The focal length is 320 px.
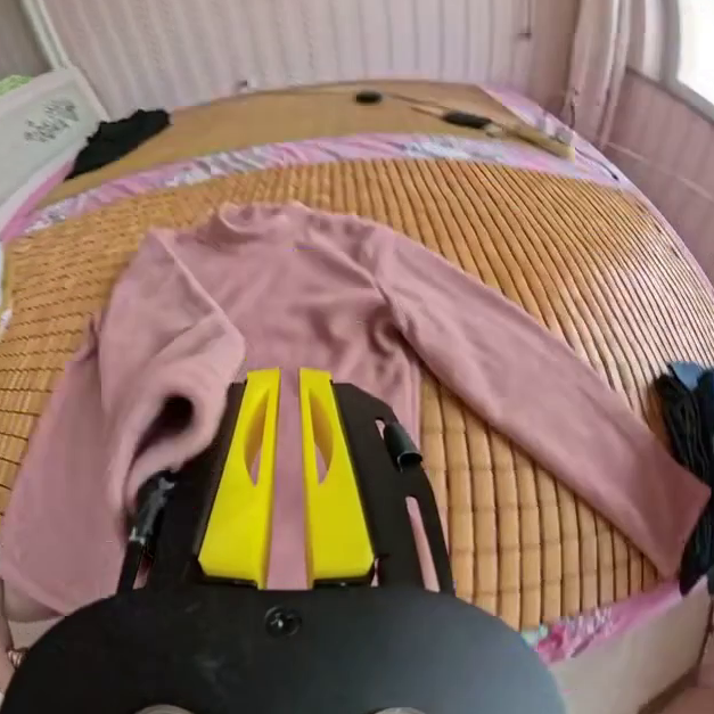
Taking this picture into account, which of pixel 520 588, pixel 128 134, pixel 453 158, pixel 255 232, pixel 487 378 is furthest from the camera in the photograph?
pixel 128 134

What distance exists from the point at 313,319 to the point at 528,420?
259 mm

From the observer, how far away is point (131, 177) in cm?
76.3

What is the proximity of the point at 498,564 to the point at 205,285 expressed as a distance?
0.490m

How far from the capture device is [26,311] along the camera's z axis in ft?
1.417

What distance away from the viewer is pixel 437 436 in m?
0.313

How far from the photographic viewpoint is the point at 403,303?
356mm

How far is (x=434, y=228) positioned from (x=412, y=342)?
0.905ft

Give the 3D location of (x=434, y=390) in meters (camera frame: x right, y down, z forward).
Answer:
(0.083, 0.034, 0.340)

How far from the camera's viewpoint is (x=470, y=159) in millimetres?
676

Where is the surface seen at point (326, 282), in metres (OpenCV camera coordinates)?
(-0.039, -0.097, 0.414)

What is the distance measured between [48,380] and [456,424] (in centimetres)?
57.2

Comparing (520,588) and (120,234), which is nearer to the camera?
(520,588)

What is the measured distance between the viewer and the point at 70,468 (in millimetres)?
259

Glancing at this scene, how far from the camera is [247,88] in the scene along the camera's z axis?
125.5 centimetres

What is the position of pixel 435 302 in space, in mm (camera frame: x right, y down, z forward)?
(98, -67, 392)

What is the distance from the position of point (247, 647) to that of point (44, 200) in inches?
64.29

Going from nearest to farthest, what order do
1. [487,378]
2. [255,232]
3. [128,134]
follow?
[487,378] → [255,232] → [128,134]

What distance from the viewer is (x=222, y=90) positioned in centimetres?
124.2

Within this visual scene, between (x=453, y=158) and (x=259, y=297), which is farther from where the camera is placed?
(x=453, y=158)

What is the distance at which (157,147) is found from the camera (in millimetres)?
911

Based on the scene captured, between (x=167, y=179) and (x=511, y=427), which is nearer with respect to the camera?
(x=511, y=427)

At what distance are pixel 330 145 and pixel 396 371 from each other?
2.283 ft
